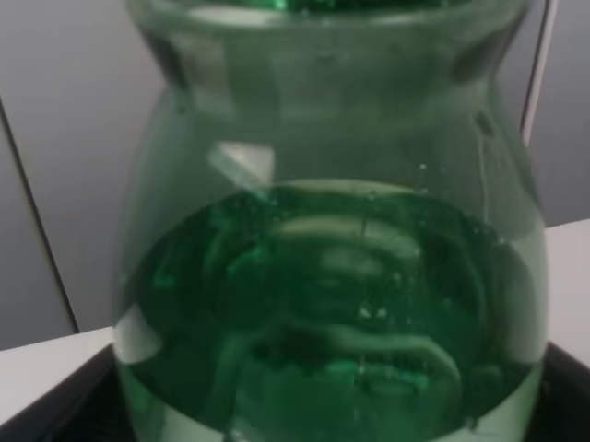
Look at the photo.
> Give me the range from the camera to point [35, 377]. Measure in metres. Reply in plain English.
Measured from the camera, point [35, 377] is 0.254m away.
